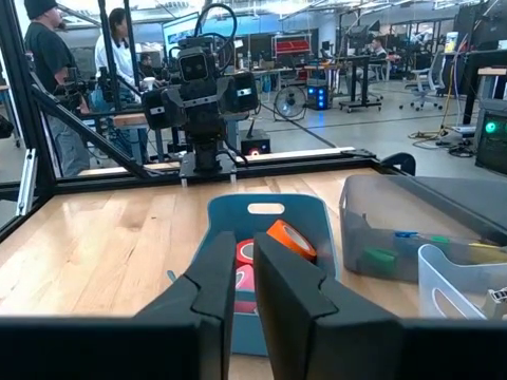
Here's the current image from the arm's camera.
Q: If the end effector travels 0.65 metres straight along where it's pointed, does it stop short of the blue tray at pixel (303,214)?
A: No
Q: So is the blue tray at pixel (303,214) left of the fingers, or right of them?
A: Right
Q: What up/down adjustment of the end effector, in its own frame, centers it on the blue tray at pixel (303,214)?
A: Down by 0.127 metres
